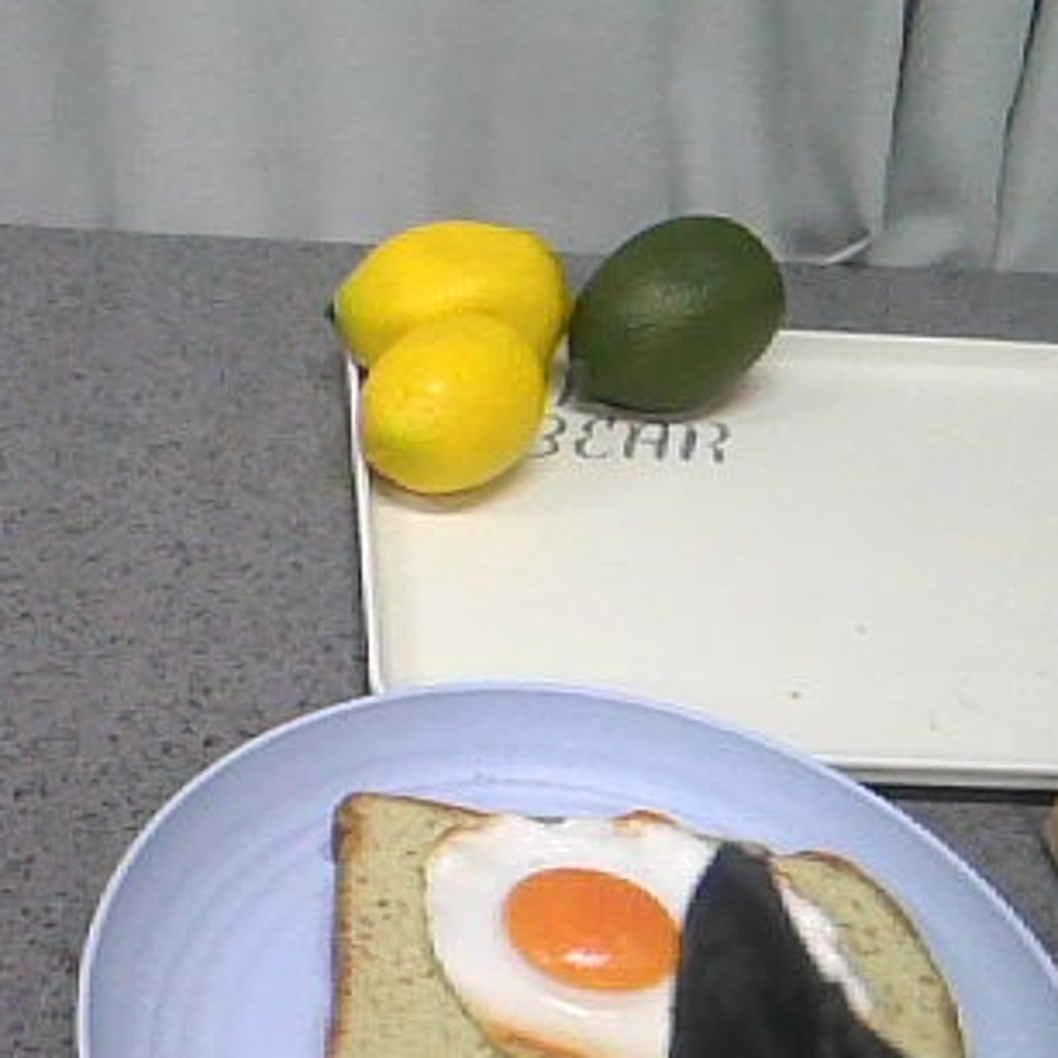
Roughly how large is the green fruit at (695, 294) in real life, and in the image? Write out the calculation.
Actual span ≈ 8.0 cm
Edges: (592, 398), (753, 237)
Span in the image = √((753 - 592)² + (398 - 237)²) = 228 px
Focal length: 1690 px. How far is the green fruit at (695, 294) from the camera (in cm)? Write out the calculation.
Distance from the camera = focal length × actual span / span in the image = 1690 × 8.0 / 228 = 59.3 cm
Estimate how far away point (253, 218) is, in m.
0.753
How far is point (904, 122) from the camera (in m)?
0.732
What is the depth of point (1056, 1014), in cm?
38.3
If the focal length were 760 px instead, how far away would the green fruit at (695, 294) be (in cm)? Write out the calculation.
Distance from the camera = focal length × actual span / span in the image = 760 × 8.0 / 228 = 26.7 cm
